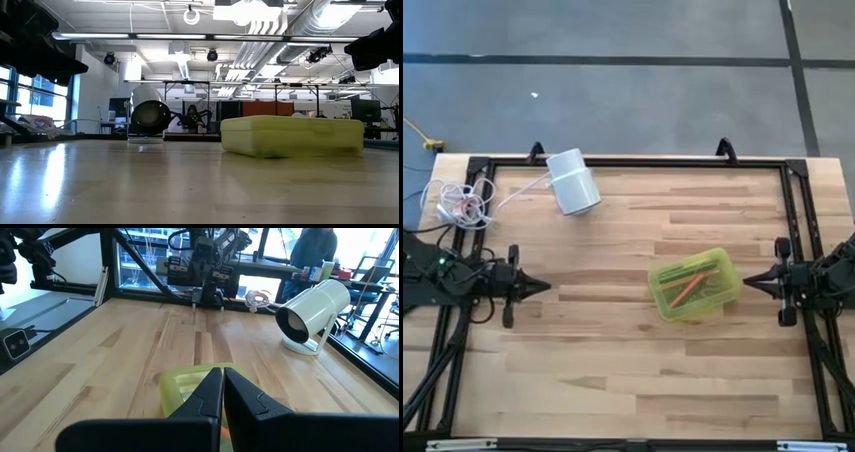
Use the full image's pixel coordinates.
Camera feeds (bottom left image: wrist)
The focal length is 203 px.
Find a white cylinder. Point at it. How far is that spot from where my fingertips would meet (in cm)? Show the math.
Where the fingertips would meet: at (223, 374), depth: about 10.9 cm
White cylinder: at (312, 312), depth: about 44.9 cm
Forward = object depth - fingertip depth = 44.9 - 10.9 = 34.0 cm
Right of the fingertips: about 23.2 cm
Down from the fingertips: about -8.1 cm
Straight-line distance = sqrt(forward^2 + right^2 + down^2) = sqrt(34.0^2 + 23.2^2 + (-8.1)^2) = 42.0 cm
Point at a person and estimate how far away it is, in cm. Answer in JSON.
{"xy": [314, 246], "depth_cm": 212.5}
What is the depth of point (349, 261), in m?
2.795
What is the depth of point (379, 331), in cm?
310.5
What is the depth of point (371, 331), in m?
3.143
